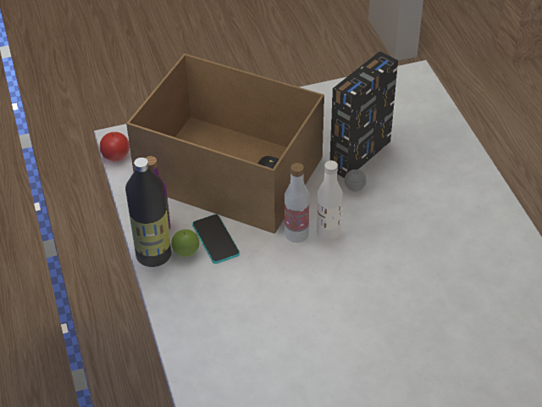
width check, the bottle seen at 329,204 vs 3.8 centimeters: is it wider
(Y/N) Y
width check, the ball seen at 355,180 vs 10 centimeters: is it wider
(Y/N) N
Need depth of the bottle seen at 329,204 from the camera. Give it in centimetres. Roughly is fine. approximately 257 centimeters
